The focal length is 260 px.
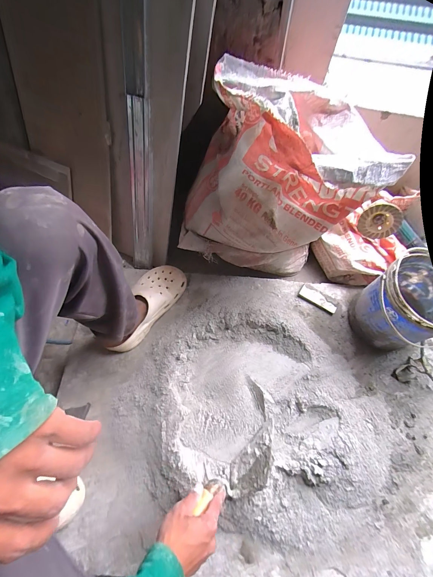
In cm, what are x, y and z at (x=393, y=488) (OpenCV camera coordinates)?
(36.5, 41.3, 54.3)

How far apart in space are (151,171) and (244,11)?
0.333 m

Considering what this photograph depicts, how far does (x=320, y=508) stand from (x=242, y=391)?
26.2 cm

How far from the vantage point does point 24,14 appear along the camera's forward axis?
1.338ft

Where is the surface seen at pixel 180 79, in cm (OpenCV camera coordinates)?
(-6.7, -38.7, 48.6)

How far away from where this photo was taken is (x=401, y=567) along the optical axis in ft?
1.627

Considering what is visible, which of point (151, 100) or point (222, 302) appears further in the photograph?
point (222, 302)

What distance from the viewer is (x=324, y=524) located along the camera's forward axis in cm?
51.6

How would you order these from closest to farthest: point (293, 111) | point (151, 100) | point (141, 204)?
1. point (293, 111)
2. point (151, 100)
3. point (141, 204)

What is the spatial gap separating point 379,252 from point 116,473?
32.19 inches

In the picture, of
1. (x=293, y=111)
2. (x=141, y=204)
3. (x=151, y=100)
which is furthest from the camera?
(x=141, y=204)

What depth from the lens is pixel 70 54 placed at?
18.27 inches

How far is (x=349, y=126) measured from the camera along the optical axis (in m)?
0.466

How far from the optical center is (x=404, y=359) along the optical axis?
64.7cm

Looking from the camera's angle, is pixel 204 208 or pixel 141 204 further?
pixel 141 204

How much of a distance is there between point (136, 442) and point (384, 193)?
2.828 ft

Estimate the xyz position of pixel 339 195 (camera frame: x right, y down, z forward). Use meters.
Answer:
(0.205, -0.156, 0.439)

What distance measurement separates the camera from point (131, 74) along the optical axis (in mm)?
567

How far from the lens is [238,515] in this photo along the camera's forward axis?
19.43 inches

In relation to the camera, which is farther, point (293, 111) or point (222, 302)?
point (222, 302)

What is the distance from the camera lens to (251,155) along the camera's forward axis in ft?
1.456

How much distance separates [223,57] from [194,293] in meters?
0.496

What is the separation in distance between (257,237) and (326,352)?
329 millimetres
